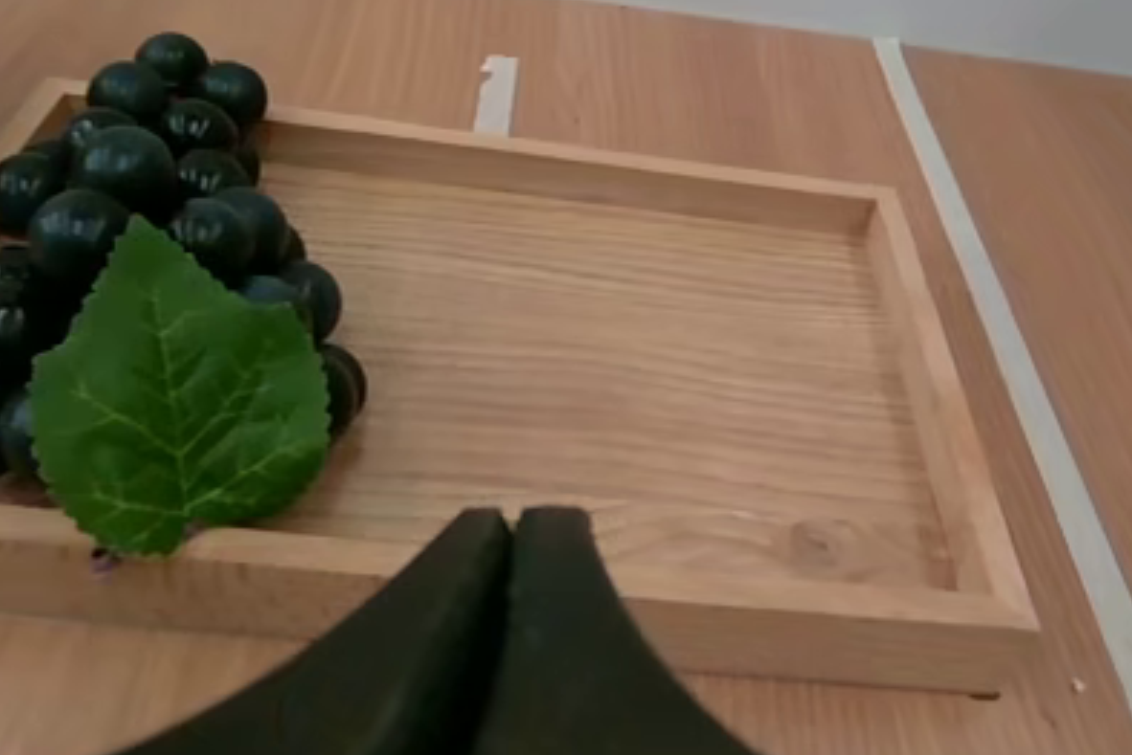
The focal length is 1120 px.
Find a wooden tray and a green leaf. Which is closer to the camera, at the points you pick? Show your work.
Wooden tray: at (693, 354), depth ≈ 30.4 cm
Green leaf: at (176, 400), depth ≈ 20.9 cm
Comparison: 20.9 < 30.4
Closer: green leaf
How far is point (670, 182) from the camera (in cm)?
34.4
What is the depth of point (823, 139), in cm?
42.0
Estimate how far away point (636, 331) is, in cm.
30.7
